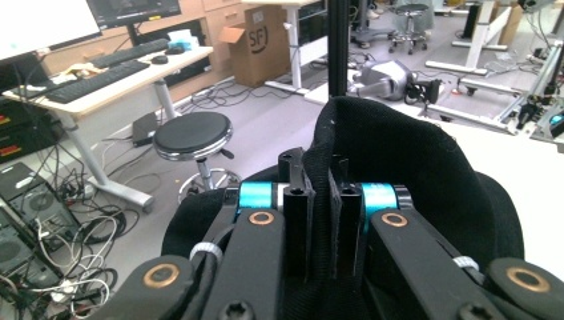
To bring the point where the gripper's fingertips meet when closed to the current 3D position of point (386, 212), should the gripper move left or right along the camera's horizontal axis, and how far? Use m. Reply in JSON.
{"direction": "right", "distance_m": 0.017}

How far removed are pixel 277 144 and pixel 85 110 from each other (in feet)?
3.441

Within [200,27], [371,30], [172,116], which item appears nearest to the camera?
[172,116]

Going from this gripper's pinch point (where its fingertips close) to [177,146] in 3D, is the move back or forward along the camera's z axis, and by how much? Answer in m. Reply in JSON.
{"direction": "forward", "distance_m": 0.945}

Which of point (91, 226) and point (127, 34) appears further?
point (127, 34)

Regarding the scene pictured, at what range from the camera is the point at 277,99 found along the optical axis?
2.386 meters

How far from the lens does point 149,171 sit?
68.29 inches

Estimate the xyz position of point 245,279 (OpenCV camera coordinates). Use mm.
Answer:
(-7, 22, 53)

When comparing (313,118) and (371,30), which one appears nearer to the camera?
(313,118)

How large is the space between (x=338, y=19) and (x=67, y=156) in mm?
1885

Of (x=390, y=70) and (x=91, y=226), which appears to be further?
(x=390, y=70)

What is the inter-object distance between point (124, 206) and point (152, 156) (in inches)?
17.77

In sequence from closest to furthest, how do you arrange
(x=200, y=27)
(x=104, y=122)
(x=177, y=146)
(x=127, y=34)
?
1. (x=177, y=146)
2. (x=104, y=122)
3. (x=127, y=34)
4. (x=200, y=27)

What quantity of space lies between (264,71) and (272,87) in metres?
0.160

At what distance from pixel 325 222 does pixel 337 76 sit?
1444mm

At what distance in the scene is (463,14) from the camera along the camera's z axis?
3714 millimetres

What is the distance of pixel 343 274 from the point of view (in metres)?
0.088

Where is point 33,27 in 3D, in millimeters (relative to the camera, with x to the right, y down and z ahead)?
(-985, -525, 1141)

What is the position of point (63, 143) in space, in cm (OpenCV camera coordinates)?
(-157.1, -11.4, 206.1)

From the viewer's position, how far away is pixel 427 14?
111.40 inches

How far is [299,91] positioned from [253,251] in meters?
2.416

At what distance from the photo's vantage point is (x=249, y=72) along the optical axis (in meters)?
2.538

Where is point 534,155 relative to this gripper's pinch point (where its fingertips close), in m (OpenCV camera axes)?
(0.546, -0.015, 0.515)

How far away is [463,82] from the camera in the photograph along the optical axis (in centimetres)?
217.7

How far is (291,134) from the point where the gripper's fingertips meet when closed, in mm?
1811

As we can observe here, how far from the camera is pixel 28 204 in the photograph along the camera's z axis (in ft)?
3.809

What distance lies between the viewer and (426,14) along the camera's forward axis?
282.8cm
